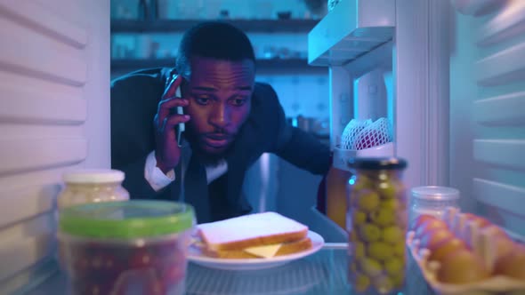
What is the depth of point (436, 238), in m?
0.52
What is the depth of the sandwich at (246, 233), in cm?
63.6
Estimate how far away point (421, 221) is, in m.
0.61
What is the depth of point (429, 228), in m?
0.57
